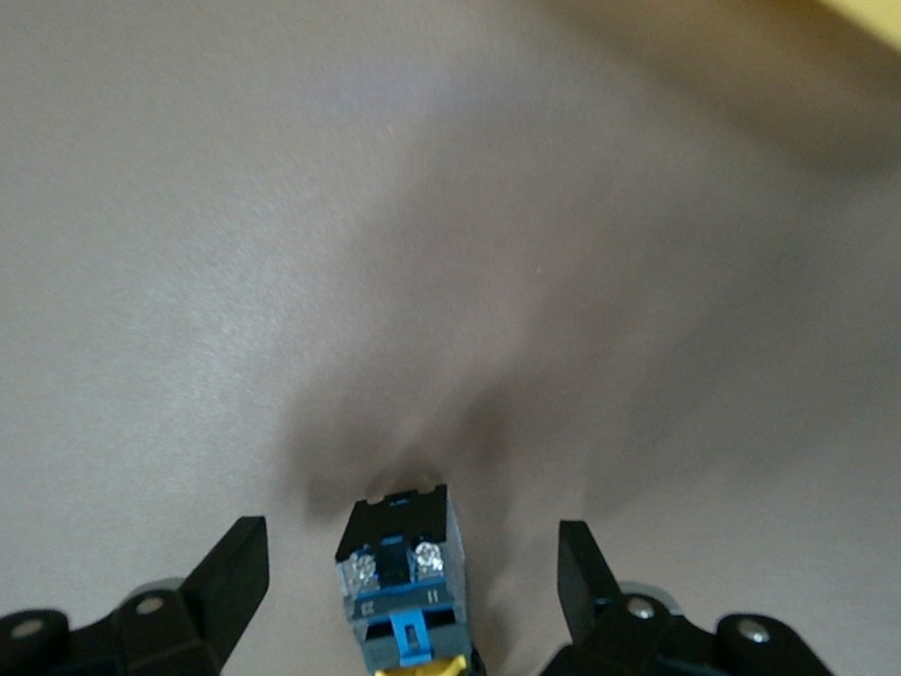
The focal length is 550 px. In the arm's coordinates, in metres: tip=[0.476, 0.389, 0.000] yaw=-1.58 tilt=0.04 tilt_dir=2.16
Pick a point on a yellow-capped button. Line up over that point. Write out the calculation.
Yellow-capped button: at (401, 585)
Spot straight below the gripper: (418, 538)
Offset right in the picture ≈ -0.002 m
Offset up in the picture ≈ 0.000 m
Picture right, in the arm's axes = (cos(yaw), sin(yaw)) = (cos(-1.58), sin(-1.58)) = (-0.009, -1.000)
Picture up, in the arm's axes = (-sin(yaw), cos(yaw)) = (1.000, -0.009)
Move = offset right * picture right + offset up * picture up = -0.002 * (-0.009, -1.000) + 0.000 * (1.000, -0.009) = (0.000, 0.002) m
New position = tip + move = (0.476, 0.389) + (0.000, 0.002) = (0.476, 0.391) m
Distance to move = sqrt(0.000^2 + 0.002^2) = 0.002 m
Already lined up (within 0.02 m)? 0.002 < 0.02, so yes
